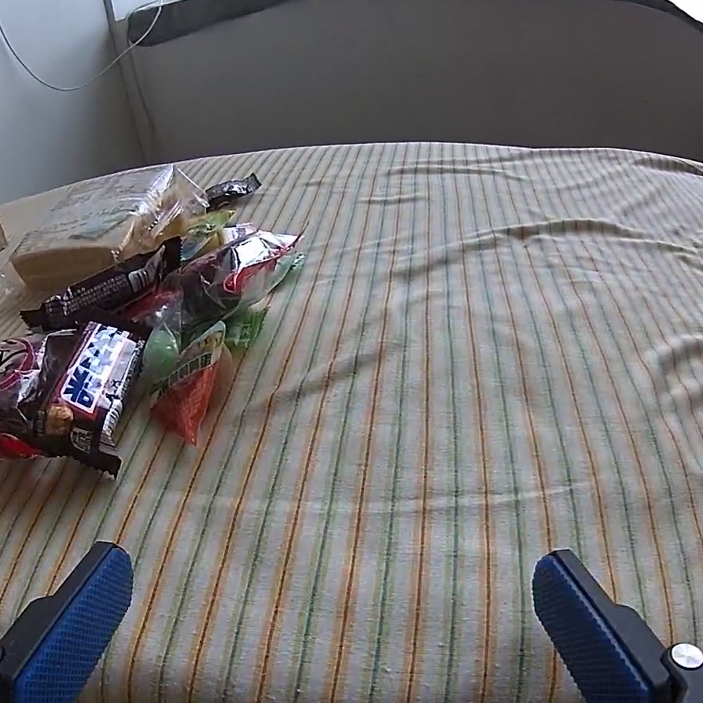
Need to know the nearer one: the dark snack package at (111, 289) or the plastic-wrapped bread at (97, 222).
the dark snack package

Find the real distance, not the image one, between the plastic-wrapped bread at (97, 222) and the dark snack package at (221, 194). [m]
0.092 m

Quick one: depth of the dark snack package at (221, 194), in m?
0.300 m

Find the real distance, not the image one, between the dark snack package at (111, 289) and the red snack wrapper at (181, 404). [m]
0.082 m

